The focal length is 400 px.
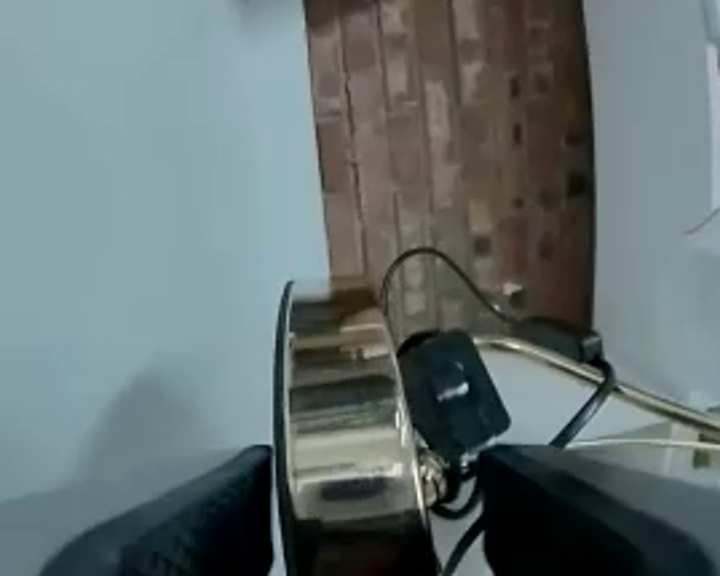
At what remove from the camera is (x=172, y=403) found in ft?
0.939

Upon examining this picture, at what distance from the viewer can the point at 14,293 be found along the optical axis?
0.517 ft

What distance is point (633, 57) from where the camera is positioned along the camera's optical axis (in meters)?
0.400

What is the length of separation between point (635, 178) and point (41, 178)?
0.603 m

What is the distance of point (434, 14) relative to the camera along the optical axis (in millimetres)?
543

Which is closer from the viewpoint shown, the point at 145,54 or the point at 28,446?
the point at 28,446

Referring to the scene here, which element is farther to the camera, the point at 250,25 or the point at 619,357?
the point at 619,357

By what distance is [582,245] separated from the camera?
651 millimetres

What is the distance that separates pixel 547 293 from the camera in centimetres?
67.9

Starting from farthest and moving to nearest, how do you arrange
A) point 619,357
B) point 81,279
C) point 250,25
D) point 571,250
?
point 571,250
point 619,357
point 250,25
point 81,279

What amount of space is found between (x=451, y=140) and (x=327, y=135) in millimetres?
197

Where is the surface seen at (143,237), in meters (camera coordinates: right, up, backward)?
(-0.151, 0.033, -0.263)

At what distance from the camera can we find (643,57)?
0.380 m

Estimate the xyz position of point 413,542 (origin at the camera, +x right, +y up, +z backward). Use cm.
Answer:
(1.3, -6.4, -9.3)

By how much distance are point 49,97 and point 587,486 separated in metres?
0.277

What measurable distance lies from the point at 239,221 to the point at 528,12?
560mm

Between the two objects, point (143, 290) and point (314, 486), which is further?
point (143, 290)

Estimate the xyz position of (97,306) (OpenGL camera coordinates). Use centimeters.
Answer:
(-15.3, -1.3, -21.6)

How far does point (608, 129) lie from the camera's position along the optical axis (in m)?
0.492

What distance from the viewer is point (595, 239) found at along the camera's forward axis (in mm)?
587

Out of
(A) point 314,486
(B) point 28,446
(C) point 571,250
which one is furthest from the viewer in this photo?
(C) point 571,250

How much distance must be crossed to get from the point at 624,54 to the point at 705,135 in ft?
0.593

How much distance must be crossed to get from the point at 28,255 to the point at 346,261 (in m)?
0.518
